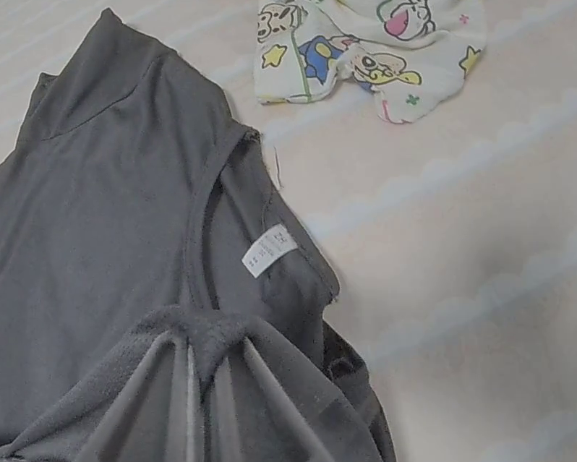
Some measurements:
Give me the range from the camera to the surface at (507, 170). approx. 0.223 m
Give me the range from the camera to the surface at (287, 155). approx. 0.255 m
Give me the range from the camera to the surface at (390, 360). approx. 0.203 m
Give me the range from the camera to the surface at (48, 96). approx. 0.299 m
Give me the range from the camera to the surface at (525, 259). approx. 0.206 m
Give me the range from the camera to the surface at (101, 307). approx. 0.235 m
